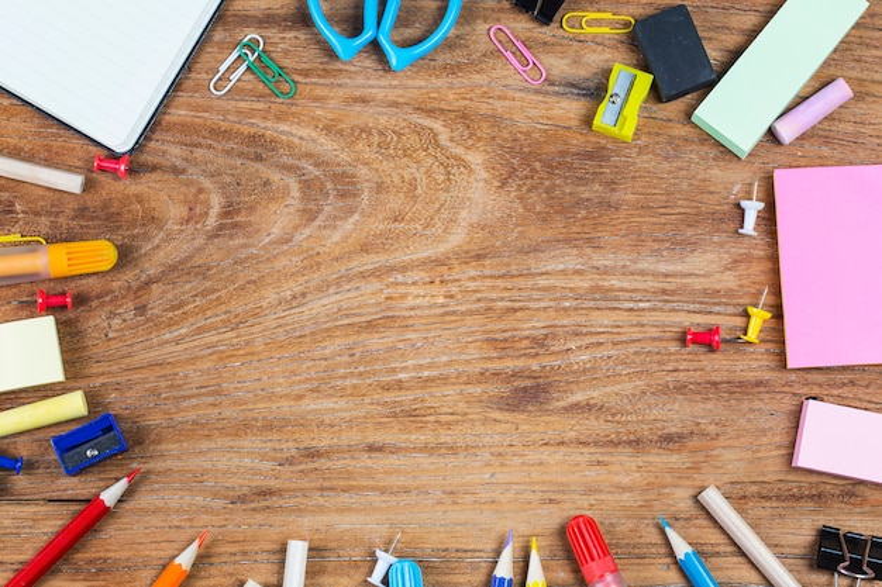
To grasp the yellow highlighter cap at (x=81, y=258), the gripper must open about 1.2 cm.
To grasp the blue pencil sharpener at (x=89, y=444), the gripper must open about 1.5 cm.
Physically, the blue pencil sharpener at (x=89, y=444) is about 2.6 cm in length.
